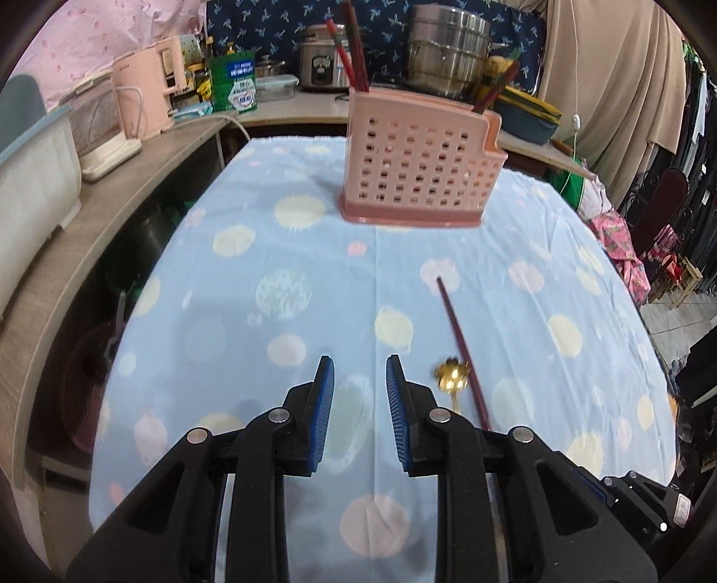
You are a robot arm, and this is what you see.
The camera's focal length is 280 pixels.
Prompt: Kindly provide the distance between the dark red chopstick at [457, 332] and the gold flower-shaped spoon at [453, 377]. (in cm) No need to be exact. Tell me briefly.
Response: My estimate is 5 centimetres.

Prompt: What's the distance to the dark red chopstick at [457, 332] from the camera position (cm)? No need to be exact. Tell me briefly.
Response: Maybe 23 centimetres.

Prompt: What is the distance between the camera and the gold flower-shaped spoon at [453, 377] (cm)? No need to be exact. Tell me briefly.
Response: It's 19 centimetres away.

Prompt: What's the distance to the point at [483, 187] from the camera position (cm)? No need to be exact. Tell me briefly.
Response: Close to 29 centimetres.

Prompt: what is distance of the pink perforated utensil caddy at [417, 171] to the camera
(in cm) No need to be exact. Tell me briefly.
Response: 26 centimetres or so.

Prompt: Can you measure the pink perforated utensil caddy at [417, 171] to the point at [483, 187] (cm)? No need to be exact. Tell me briefly.
Response: Best guess: 9 centimetres.

Prompt: Give the depth of the point at [161, 438] relative to the camera. (in cm) No need to be exact. Tell me briefly.
Response: 14 centimetres or so.

